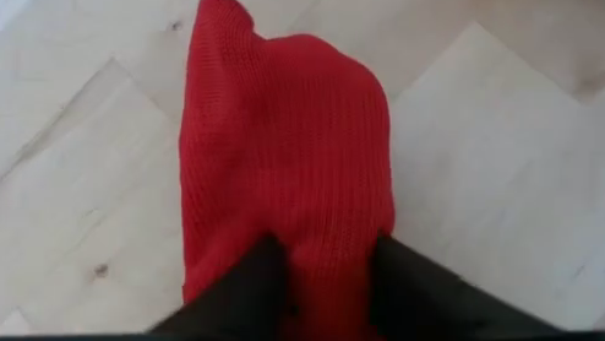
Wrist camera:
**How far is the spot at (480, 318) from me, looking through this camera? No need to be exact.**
6 cm.

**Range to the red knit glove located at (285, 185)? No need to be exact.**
9 cm.

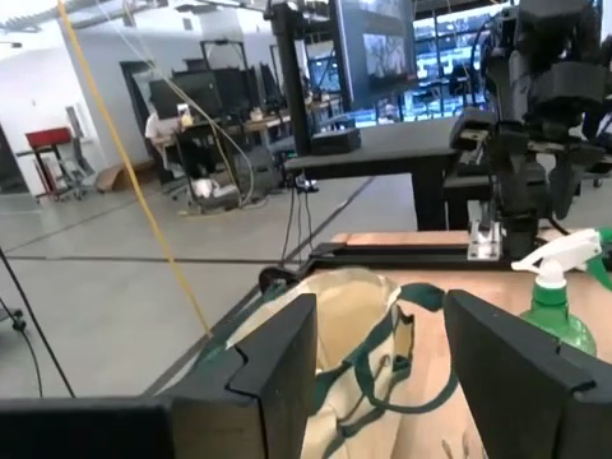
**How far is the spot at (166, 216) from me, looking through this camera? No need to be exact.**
489 cm.

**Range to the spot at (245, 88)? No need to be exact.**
517 cm.

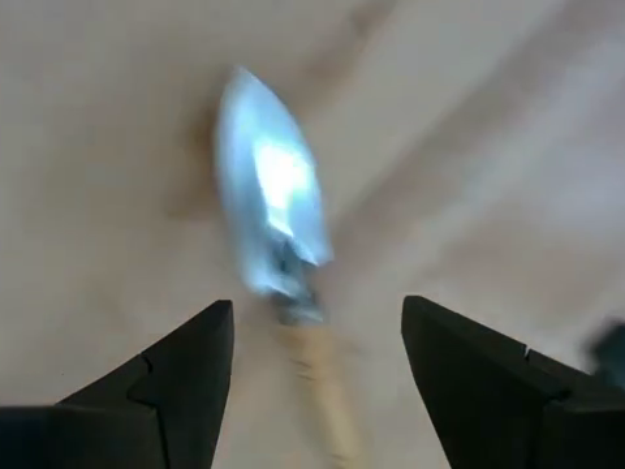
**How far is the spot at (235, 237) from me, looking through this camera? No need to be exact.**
14 cm.

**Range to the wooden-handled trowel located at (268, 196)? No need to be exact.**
13 cm.

